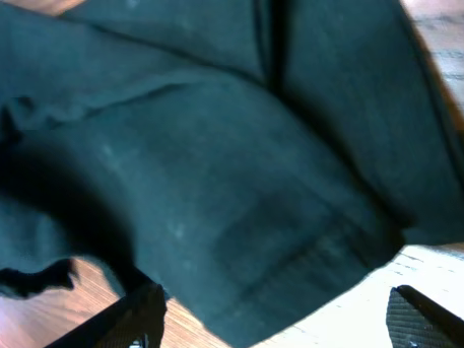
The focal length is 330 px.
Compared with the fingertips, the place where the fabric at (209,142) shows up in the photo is higher.
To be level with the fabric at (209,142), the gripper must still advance 5.2cm.
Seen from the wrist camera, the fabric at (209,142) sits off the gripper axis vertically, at 3.1cm up.
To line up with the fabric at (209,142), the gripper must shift left.
